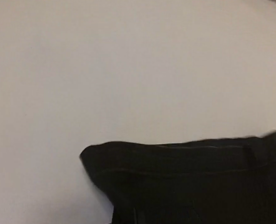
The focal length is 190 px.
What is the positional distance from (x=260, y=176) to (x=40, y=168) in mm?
175

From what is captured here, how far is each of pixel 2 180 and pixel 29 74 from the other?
4.60 inches

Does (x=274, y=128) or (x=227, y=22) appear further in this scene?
(x=227, y=22)

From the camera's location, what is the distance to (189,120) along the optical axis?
0.530 feet

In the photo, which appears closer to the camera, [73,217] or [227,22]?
[73,217]

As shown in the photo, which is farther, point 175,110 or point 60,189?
point 175,110

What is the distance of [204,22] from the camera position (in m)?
0.288

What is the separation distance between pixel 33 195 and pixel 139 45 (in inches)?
7.57

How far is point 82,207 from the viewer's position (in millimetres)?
115

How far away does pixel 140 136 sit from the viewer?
0.490ft

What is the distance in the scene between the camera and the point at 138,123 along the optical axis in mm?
157

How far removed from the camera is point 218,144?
0.452 ft

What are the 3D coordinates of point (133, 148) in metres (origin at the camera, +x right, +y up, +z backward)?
(-0.003, -0.024, -0.125)

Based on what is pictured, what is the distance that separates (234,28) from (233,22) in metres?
0.032

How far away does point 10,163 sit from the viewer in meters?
0.131

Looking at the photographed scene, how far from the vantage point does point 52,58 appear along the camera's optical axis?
20.4 centimetres

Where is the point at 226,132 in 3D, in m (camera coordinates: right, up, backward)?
(0.078, -0.014, -0.158)

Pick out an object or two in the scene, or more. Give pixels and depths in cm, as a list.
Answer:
- white worktop [63,98]: 17.1 cm
